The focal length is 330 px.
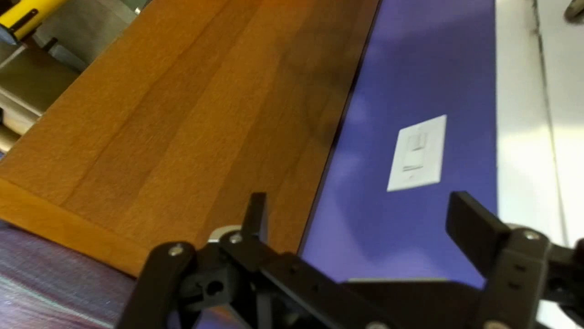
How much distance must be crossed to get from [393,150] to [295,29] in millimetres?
321

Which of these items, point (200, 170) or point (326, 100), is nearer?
point (200, 170)

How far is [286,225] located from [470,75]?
37.2cm

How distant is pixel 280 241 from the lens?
534 millimetres

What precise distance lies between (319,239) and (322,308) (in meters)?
0.485

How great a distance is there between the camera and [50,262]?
0.322 m

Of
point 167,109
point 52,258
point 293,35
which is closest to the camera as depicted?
point 52,258

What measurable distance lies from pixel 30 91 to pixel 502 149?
10.082ft

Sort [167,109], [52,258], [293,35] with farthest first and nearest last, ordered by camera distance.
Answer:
[293,35] > [167,109] > [52,258]

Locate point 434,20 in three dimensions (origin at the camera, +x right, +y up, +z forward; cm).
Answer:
(28.9, 30.3, 69.3)

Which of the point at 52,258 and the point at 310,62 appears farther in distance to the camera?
the point at 310,62

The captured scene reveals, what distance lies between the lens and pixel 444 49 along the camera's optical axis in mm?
605

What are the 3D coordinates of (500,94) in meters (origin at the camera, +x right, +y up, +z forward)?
(0.264, 0.092, 0.431)

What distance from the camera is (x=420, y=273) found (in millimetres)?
401

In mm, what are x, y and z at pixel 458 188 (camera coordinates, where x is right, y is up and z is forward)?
(206, -28, 422)

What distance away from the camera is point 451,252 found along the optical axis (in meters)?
0.388

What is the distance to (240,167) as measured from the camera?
0.516m

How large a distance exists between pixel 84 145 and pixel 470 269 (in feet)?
1.485

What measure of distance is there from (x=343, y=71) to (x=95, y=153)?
534 mm

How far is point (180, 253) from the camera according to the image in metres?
0.105

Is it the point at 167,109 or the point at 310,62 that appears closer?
the point at 167,109

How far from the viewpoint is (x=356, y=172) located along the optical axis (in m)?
0.587

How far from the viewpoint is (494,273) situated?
8.9 centimetres
